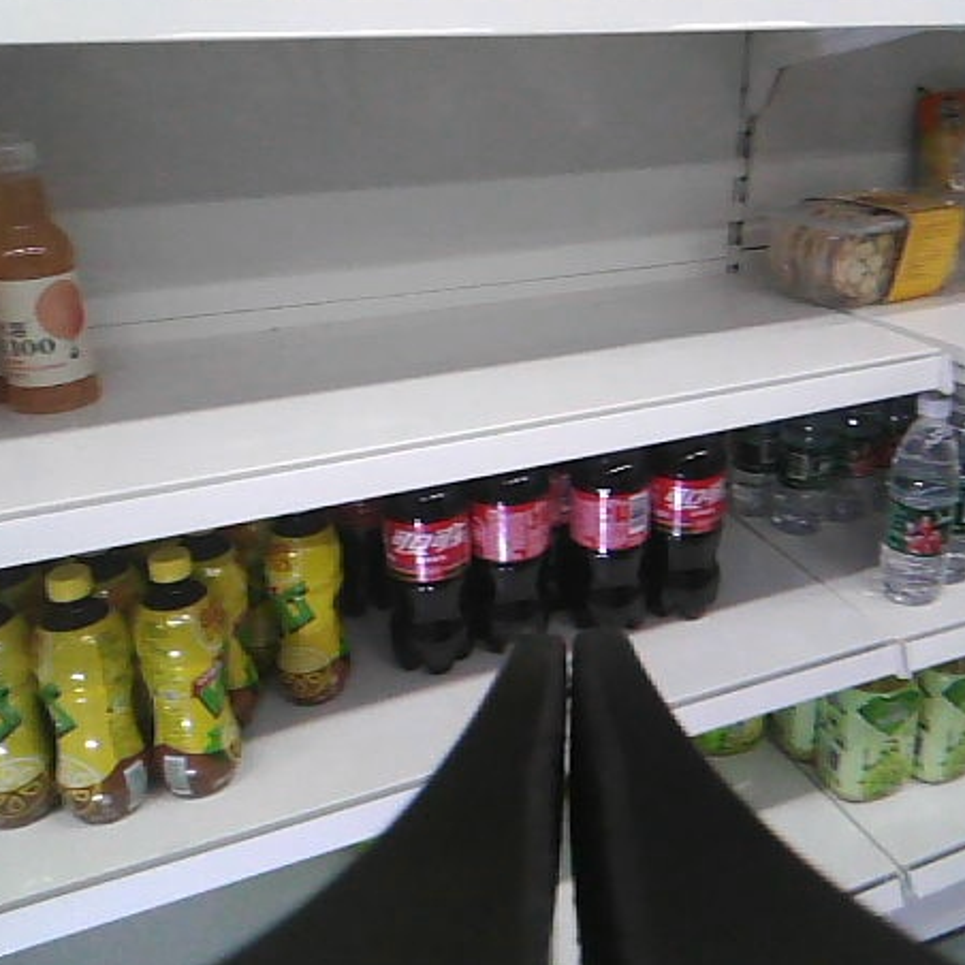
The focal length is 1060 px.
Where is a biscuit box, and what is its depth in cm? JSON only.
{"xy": [867, 246], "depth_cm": 101.3}
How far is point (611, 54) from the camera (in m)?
1.05
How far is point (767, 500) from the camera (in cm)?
126.4
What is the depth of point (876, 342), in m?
0.96
